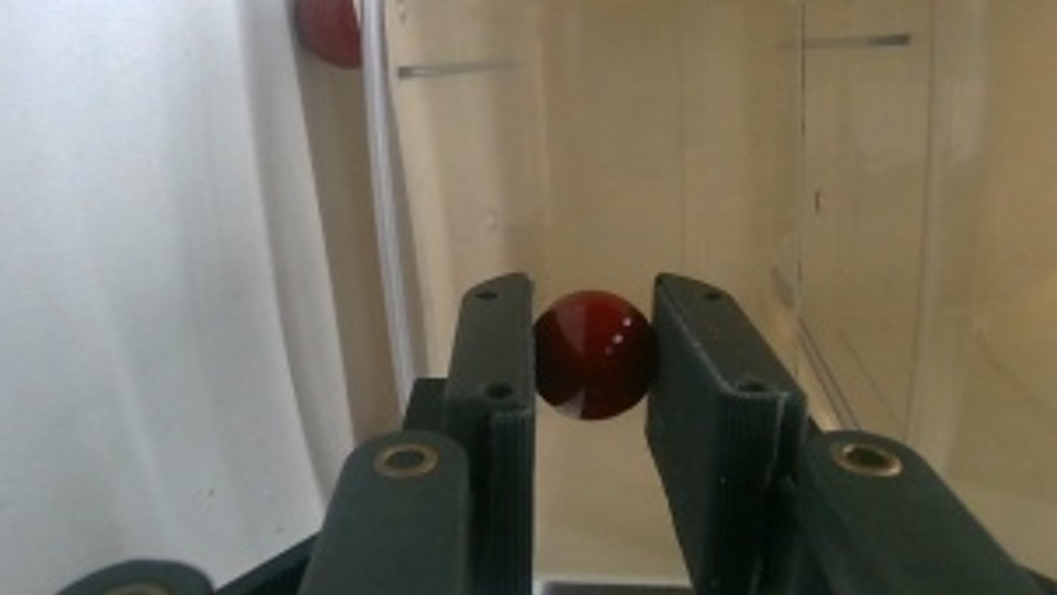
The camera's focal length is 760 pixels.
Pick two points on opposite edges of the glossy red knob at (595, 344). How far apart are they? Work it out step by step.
Actual span ≈ 1.8 cm
Edge pixels: (595, 292), (595, 418)
Span in pixels = 418 − 292 = 126 px
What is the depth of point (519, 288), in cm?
11.4
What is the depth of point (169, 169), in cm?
10.1
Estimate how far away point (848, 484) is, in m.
0.068
